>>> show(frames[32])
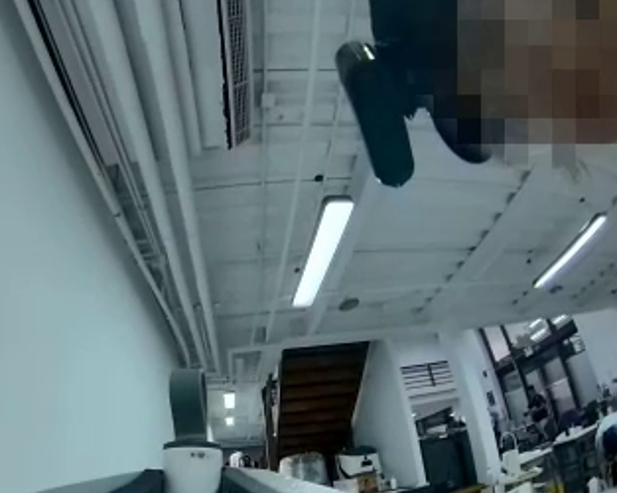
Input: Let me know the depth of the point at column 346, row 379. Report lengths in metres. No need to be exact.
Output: 4.3
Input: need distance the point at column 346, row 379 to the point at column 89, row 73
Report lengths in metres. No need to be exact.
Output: 4.5
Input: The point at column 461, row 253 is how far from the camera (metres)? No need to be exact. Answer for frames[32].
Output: 3.4
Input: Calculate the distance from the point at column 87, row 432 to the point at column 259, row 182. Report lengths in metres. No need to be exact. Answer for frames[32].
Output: 1.8
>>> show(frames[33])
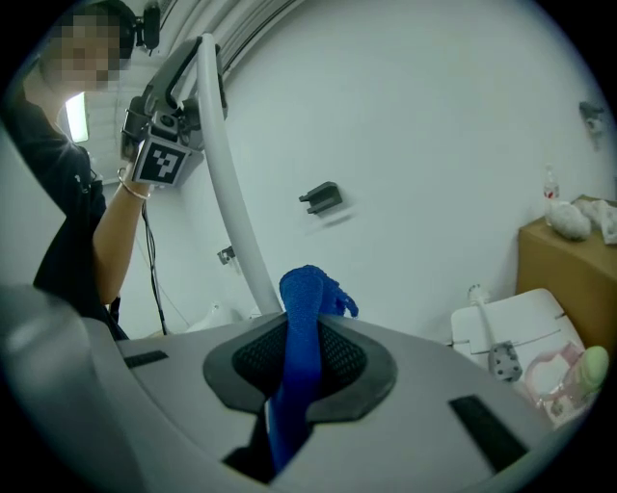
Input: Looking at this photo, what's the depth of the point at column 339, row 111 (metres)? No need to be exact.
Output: 0.5
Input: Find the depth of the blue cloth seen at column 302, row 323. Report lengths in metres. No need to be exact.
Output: 0.1
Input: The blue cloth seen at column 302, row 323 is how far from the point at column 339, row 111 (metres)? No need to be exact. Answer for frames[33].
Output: 0.8
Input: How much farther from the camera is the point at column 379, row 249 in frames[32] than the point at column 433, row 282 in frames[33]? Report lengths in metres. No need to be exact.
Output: 2.5
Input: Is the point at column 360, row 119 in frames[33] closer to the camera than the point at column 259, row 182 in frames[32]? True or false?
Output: True.
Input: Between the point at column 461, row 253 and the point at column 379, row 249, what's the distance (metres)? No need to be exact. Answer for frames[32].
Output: 1.1
